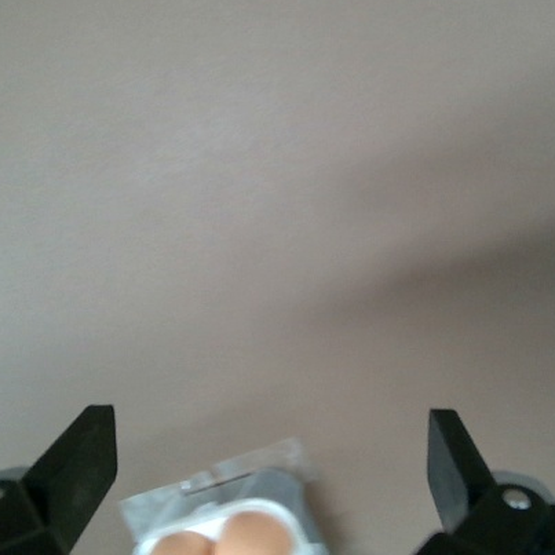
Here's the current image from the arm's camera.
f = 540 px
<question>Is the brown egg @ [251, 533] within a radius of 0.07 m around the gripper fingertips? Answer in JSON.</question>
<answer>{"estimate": false}</answer>
